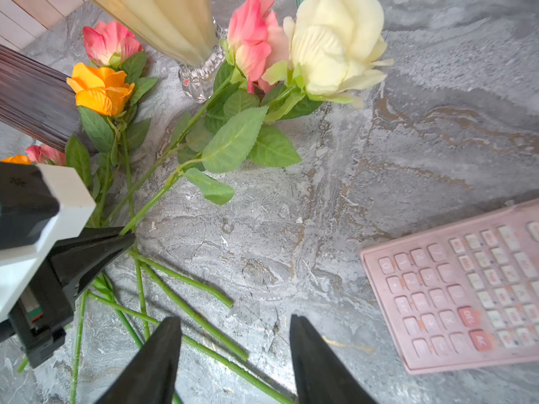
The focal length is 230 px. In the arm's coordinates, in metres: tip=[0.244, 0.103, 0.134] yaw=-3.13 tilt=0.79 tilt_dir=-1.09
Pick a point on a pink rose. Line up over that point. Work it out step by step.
Pink rose: at (251, 38)
Spot straight below the gripper: (295, 288)
Gap right in the picture ≈ -0.016 m
Gap up in the picture ≈ 0.203 m
Picture right, in the arm's axes = (cos(yaw), sin(yaw)) = (cos(-3.13), sin(-3.13)) = (-1.000, -0.012)
Picture up, in the arm's axes = (-sin(yaw), cos(yaw)) = (0.012, -1.000)
Move = gap right × picture right + gap up × picture up = -0.016 × (-1.000, -0.012) + 0.203 × (0.012, -1.000) = (0.018, -0.203) m
New position = tip + move = (0.244, 0.103) + (0.018, -0.203) = (0.262, -0.100) m
Length of the move = √(0.018² + (-0.203)²) = 0.204 m
Lined up before moving (within 0.02 m)? 0.204 ≥ 0.02, so no
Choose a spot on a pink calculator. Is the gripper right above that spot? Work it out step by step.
Pink calculator: at (472, 286)
Spot straight below the gripper: (295, 288)
Gap right in the picture ≈ 0.119 m
Gap up in the picture ≈ 0.010 m
Picture right, in the arm's axes = (cos(yaw), sin(yaw)) = (cos(-3.13), sin(-3.13)) = (-1.000, -0.012)
Picture up, in the arm's axes = (-sin(yaw), cos(yaw)) = (0.012, -1.000)
Move = gap right × picture right + gap up × picture up = 0.119 × (-1.000, -0.012) + 0.010 × (0.012, -1.000) = (-0.119, -0.011) m
New position = tip + move = (0.244, 0.103) + (-0.119, -0.011) = (0.125, 0.092) m
Length of the move = √((-0.119)² + (-0.011)²) = 0.120 m
Lined up (within 0.02 m)? 0.120 ≥ 0.02, so no
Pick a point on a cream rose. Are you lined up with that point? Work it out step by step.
Cream rose: at (336, 45)
Spot straight below the gripper: (295, 288)
Gap right in the picture ≈ 0.050 m
Gap up in the picture ≈ 0.153 m
Picture right, in the arm's axes = (cos(yaw), sin(yaw)) = (cos(-3.13), sin(-3.13)) = (-1.000, -0.012)
Picture up, in the arm's axes = (-sin(yaw), cos(yaw)) = (0.012, -1.000)
Move = gap right × picture right + gap up × picture up = 0.050 × (-1.000, -0.012) + 0.153 × (0.012, -1.000) = (-0.048, -0.154) m
New position = tip + move = (0.244, 0.103) + (-0.048, -0.154) = (0.196, -0.051) m
Length of the move = √((-0.048)² + (-0.154)²) = 0.161 m
Lined up (within 0.02 m)? 0.161 ≥ 0.02, so no
